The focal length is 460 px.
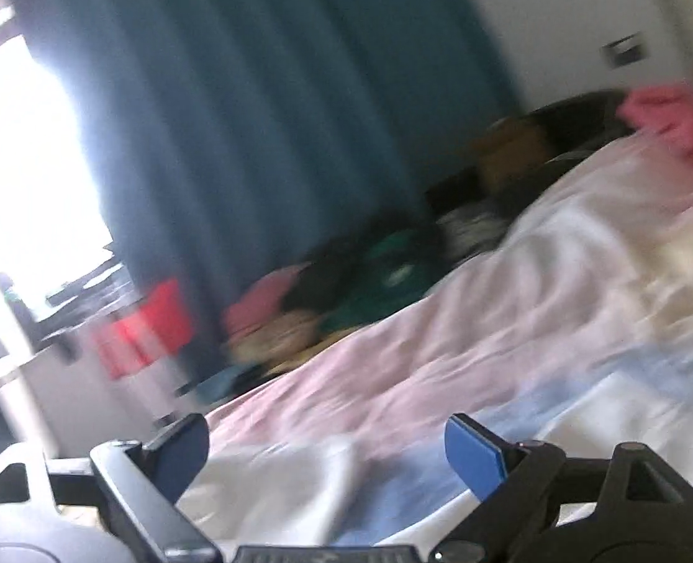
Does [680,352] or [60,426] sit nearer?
[680,352]

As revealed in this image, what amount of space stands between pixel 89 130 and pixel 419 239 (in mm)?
1225

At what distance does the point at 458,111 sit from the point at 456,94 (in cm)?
6.6

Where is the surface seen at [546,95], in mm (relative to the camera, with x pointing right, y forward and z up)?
(761, 1543, 716)

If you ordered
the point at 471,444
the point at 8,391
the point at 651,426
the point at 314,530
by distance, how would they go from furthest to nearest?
the point at 8,391 → the point at 314,530 → the point at 651,426 → the point at 471,444

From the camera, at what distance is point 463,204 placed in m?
1.54

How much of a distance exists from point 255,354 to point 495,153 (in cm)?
98.9

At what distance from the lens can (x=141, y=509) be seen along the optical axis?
62mm

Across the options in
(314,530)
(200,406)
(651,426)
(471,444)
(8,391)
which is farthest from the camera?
(200,406)

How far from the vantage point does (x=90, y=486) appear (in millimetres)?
74

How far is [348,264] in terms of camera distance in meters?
1.35

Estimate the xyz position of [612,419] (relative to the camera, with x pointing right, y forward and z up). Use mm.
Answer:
(214, 313, -106)

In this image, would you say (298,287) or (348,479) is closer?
(348,479)

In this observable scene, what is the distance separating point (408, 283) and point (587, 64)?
1025mm

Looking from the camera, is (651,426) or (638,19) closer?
(651,426)

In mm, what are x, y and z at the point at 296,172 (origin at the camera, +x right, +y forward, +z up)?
(-171, 1573, 382)

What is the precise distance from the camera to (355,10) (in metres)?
1.50

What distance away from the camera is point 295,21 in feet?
4.86

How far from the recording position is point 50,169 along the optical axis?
151.0 cm

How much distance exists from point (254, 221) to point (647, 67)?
144.0 centimetres

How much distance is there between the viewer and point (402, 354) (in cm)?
56.7

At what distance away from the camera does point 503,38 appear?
153.1 cm

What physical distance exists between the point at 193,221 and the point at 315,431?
1.21m
